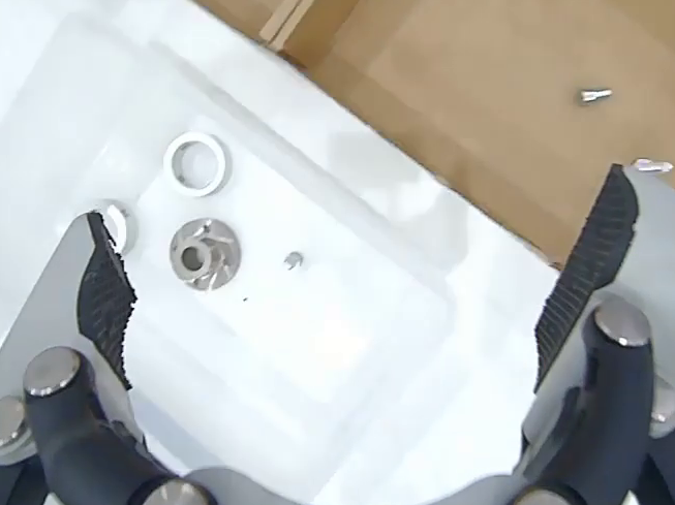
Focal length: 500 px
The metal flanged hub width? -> 2.0 inches.
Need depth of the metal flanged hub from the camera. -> 14.5 inches.
